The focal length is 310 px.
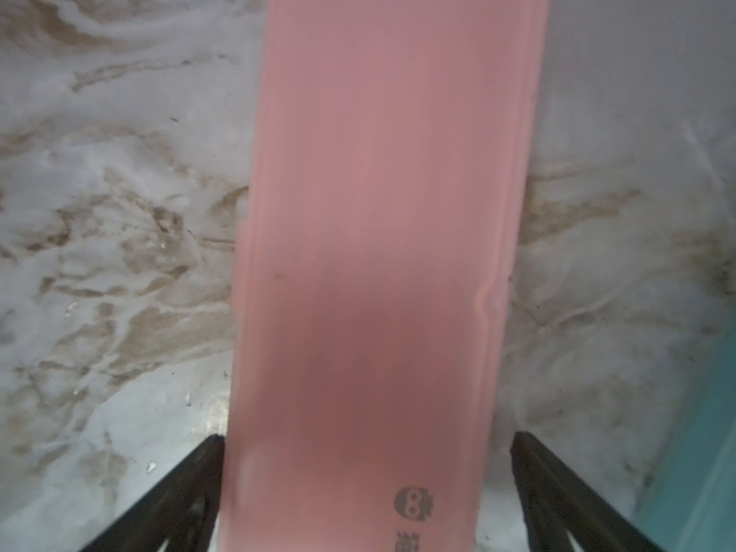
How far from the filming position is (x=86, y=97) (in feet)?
0.34

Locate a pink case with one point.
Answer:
[384, 229]

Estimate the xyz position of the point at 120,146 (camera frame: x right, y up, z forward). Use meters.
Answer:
(-0.084, 0.041, 0.105)

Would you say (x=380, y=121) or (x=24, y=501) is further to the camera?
(x=24, y=501)

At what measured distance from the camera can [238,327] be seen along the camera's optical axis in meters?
0.10

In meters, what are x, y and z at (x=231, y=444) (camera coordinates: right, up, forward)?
(-0.041, -0.047, 0.094)

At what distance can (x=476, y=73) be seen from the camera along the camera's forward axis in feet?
0.30

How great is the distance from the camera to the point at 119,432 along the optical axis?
0.11m

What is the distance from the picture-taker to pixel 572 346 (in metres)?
0.10

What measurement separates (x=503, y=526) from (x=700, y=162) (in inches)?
4.93

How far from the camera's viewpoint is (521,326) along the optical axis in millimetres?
100

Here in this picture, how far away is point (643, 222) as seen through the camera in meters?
0.10

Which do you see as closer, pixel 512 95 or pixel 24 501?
pixel 512 95

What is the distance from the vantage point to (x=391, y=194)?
0.306 ft

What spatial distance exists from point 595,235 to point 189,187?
0.437 feet

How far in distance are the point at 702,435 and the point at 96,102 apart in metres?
0.22

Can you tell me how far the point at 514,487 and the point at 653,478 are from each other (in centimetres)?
4.4
